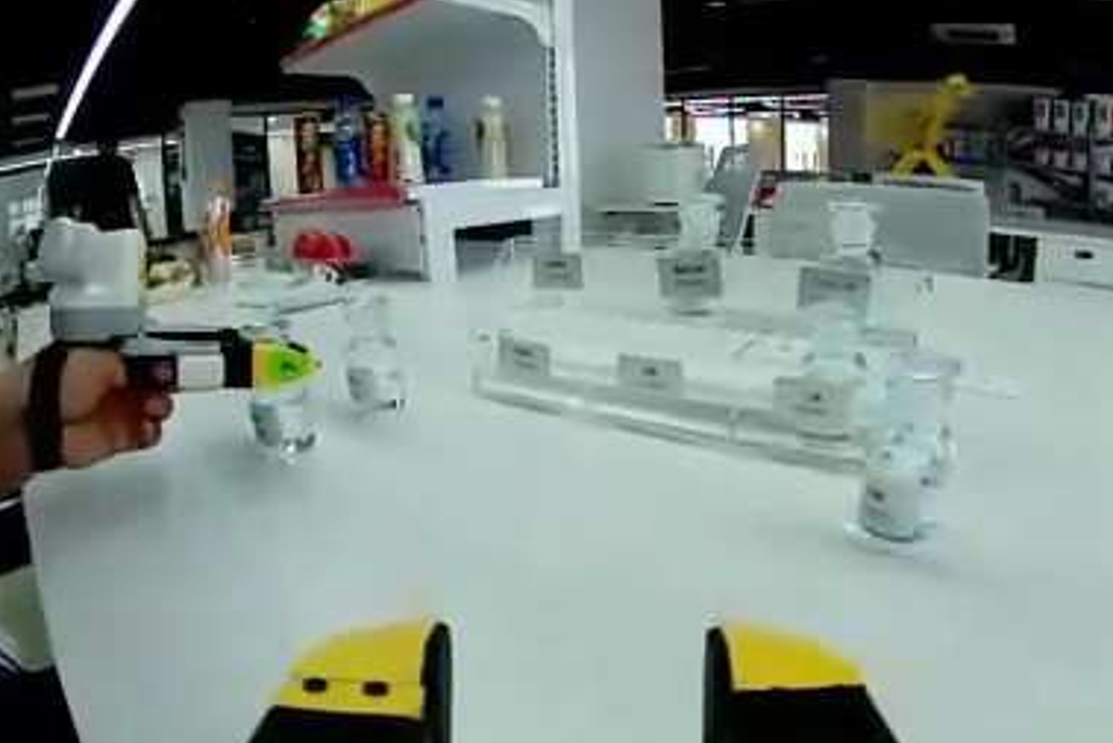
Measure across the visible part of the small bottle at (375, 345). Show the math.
Actual size ≈ 8.8 cm
Edge pixels: (375, 295), (375, 409)
Size in the image = 409 − 295 = 114 px
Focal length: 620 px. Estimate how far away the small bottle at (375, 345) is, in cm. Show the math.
Depth = focal length × actual size / size in the image = 620 × 8.8 / 114 = 47.9 cm
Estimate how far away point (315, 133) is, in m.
1.365
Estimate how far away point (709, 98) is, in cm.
536.3
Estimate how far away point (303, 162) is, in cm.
138.1
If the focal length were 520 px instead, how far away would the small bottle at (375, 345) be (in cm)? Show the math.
Depth = focal length × actual size / size in the image = 520 × 8.8 / 114 = 40.1 cm
